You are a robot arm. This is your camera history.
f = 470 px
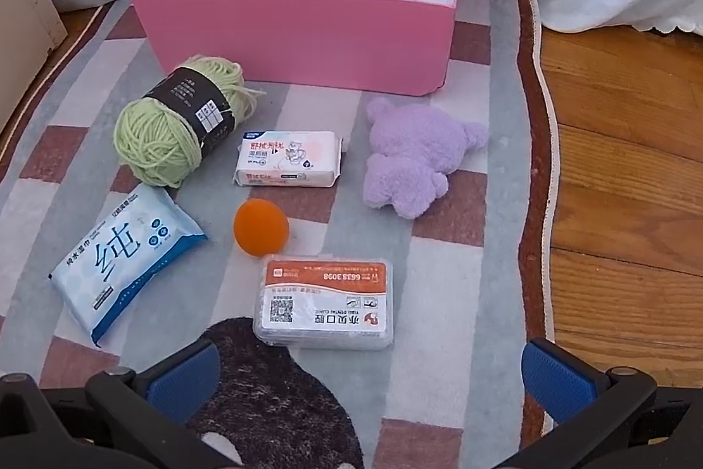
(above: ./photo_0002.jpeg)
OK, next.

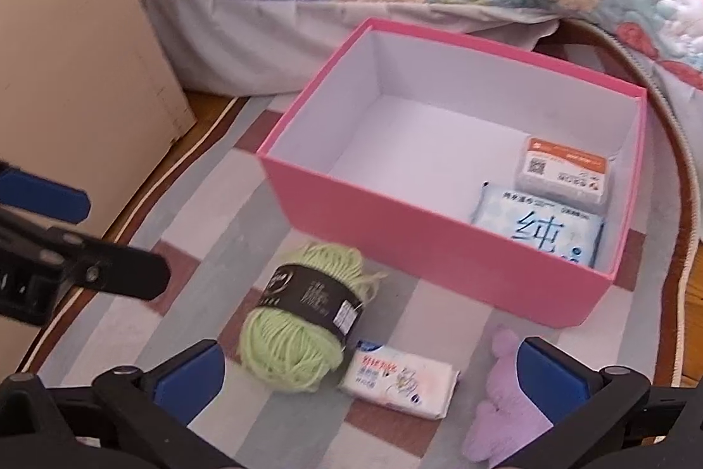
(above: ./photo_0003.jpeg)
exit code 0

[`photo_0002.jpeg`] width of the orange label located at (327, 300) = 6 centimeters
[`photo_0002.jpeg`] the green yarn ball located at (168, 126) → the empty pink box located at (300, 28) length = 14 centimeters
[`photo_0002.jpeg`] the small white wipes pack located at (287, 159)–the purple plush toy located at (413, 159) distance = 10 centimeters
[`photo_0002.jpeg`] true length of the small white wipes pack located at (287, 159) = 8 centimeters
